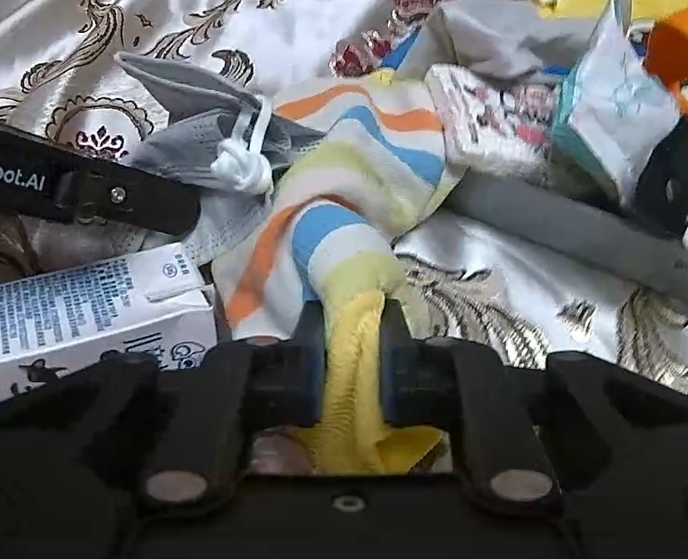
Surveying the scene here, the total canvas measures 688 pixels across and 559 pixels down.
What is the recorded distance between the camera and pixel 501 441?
71 millimetres

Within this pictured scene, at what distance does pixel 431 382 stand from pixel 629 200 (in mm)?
121

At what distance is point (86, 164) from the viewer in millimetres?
174

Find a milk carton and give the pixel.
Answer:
[44,332]

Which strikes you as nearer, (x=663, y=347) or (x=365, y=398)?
(x=365, y=398)

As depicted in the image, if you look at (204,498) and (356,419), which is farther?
(356,419)

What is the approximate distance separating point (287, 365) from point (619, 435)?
0.189 feet

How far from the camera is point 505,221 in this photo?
0.725 ft

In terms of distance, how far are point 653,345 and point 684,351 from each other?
0.012 metres

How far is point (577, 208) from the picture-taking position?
193mm

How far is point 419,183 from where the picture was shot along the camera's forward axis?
0.211m

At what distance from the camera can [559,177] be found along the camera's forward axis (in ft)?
0.662

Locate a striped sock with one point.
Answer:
(349, 207)

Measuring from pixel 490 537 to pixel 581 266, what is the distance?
176 mm

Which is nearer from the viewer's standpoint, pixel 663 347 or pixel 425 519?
pixel 425 519

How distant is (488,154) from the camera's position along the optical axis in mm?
205

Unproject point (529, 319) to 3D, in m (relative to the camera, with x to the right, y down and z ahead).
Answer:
(0.064, 0.015, 0.197)

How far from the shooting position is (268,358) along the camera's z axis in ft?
0.335

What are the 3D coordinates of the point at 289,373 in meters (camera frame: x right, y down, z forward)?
(-0.009, 0.017, 0.101)
